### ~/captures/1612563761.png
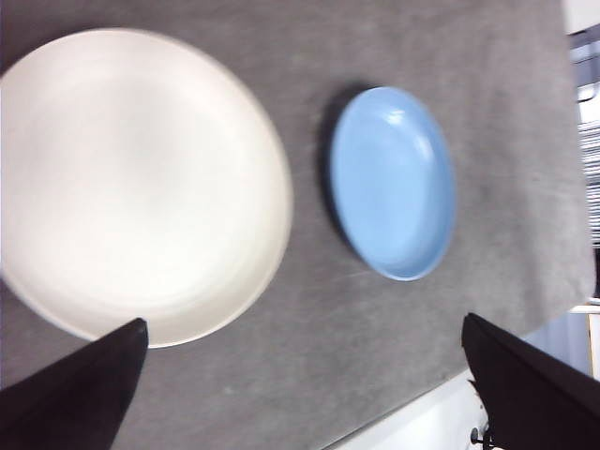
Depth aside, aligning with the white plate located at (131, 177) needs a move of 0.12 metres left and 0.00 metres up.
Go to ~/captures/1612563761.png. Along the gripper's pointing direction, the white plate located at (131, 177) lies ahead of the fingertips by 0.17 metres.
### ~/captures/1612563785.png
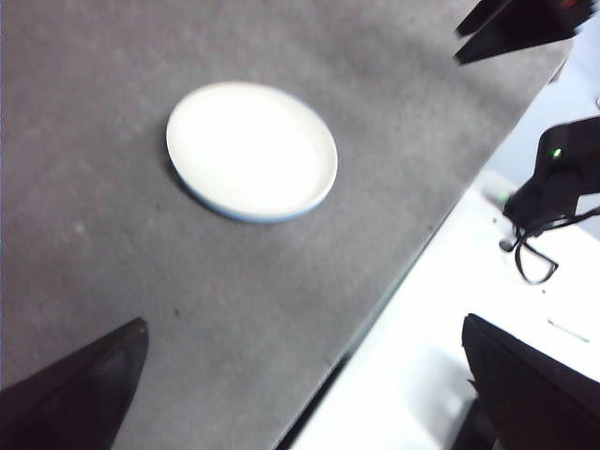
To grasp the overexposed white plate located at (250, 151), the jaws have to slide left.
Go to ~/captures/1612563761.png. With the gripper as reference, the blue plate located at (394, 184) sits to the right.
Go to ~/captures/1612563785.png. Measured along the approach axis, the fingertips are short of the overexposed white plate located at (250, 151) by 0.42 metres.
